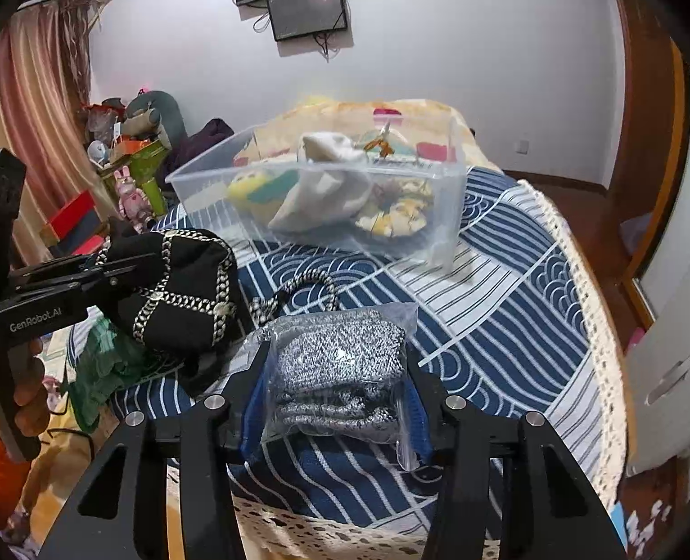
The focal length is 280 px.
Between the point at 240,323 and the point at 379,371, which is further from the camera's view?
the point at 240,323

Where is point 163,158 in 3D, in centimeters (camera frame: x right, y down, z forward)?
(-112.7, -77.3, 135.0)

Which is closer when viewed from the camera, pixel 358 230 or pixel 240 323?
pixel 240 323

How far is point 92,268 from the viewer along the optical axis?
4.55 inches

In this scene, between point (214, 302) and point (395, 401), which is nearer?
point (395, 401)

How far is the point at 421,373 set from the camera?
0.300ft

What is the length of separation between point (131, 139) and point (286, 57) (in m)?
1.12

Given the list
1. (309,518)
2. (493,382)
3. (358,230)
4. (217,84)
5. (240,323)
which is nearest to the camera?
(309,518)

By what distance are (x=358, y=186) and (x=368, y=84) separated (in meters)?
1.50

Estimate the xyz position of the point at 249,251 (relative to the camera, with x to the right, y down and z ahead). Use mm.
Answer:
(-82, -25, 230)

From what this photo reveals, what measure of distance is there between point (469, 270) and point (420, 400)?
136 mm

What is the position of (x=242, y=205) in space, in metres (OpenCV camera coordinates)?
(-0.083, -0.061, 0.211)

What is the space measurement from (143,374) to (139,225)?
1003 mm

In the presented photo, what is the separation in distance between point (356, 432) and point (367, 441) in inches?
0.77

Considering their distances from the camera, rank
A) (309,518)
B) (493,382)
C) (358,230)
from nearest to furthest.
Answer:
(309,518) → (493,382) → (358,230)

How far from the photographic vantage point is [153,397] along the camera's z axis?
132 mm

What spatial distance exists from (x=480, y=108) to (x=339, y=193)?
5.398ft

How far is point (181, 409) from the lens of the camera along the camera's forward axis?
127 millimetres

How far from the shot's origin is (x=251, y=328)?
17.0cm

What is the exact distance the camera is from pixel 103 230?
84.2 centimetres

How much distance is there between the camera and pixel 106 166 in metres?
1.13

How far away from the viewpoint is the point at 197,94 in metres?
1.29

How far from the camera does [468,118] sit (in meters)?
1.32
